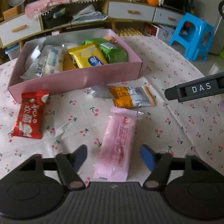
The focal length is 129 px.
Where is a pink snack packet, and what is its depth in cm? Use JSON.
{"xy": [117, 143], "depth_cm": 14.4}
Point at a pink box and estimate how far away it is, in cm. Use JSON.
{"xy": [80, 78], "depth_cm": 20.4}
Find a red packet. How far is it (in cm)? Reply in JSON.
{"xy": [29, 114], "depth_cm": 15.8}
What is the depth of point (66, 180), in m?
0.062
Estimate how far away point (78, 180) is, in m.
0.063
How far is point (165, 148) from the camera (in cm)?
17.7
